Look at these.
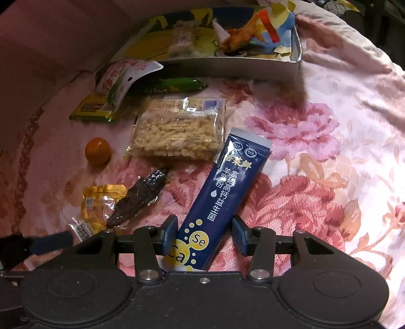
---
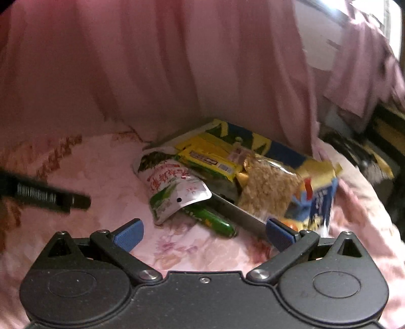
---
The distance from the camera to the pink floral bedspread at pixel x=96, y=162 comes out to 0.324 m.
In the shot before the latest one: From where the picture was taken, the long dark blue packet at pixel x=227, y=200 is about 0.137 m away.
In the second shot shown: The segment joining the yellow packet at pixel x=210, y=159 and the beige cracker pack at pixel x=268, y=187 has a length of 0.106 m.
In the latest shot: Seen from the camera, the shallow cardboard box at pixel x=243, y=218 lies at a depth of 0.265 m.
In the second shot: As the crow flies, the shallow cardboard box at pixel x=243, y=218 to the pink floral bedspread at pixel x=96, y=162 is 0.285 m.
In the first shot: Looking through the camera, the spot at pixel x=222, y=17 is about 0.310 m away.
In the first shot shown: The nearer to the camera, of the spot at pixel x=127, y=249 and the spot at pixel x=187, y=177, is the spot at pixel x=127, y=249.
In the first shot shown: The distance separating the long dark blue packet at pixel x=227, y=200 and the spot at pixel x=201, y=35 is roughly 0.334 m.
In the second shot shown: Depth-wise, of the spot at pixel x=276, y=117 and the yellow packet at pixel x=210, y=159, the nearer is the yellow packet at pixel x=210, y=159.
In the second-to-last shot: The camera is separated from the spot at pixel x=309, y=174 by 0.163 m.
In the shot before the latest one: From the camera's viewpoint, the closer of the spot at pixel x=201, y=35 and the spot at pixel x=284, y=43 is the spot at pixel x=284, y=43.
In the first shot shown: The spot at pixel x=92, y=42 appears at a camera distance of 0.340 m.
